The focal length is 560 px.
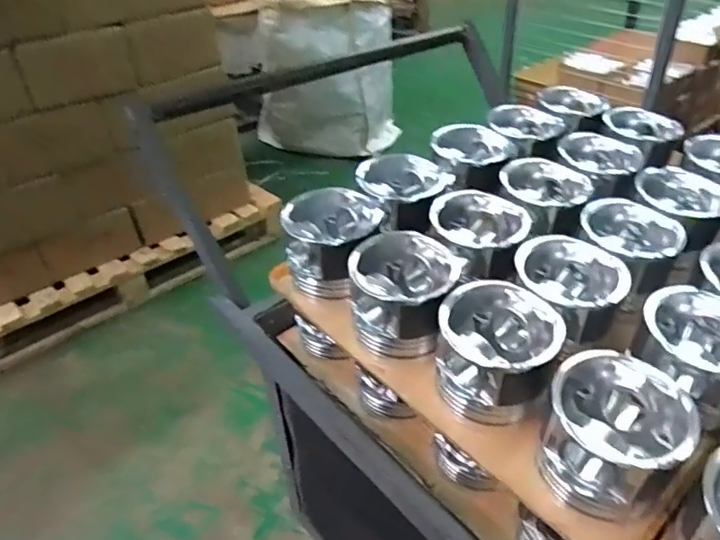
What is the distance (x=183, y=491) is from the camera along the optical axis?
56.31 inches

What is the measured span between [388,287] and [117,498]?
121.0 centimetres

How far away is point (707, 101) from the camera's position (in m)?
2.418

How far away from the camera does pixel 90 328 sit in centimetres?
192.9

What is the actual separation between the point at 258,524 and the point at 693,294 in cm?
109.3

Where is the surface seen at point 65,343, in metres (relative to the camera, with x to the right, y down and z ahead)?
(-0.946, 0.237, 1.890)

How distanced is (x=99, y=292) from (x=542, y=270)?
167.3 centimetres

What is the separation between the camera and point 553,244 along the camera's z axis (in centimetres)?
61.5

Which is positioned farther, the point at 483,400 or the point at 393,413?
the point at 393,413

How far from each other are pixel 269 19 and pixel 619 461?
2.293m

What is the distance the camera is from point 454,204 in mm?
685

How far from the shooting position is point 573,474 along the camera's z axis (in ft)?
1.450

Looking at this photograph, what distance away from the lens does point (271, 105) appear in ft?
8.365

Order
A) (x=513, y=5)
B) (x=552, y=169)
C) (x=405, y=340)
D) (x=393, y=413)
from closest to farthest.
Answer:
(x=405, y=340), (x=393, y=413), (x=552, y=169), (x=513, y=5)

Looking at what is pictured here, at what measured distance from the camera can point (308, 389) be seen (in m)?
0.786

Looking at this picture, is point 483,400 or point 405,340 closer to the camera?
point 483,400

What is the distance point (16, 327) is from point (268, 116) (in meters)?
1.372

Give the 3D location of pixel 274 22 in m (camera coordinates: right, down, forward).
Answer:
(-0.333, -0.976, 2.300)

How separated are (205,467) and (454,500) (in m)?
1.028

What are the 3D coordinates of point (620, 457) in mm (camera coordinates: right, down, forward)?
(197, 142, 410)

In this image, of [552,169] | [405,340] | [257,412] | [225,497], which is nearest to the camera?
[405,340]

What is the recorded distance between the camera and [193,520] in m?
1.241

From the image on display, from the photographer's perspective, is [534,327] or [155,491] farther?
[155,491]
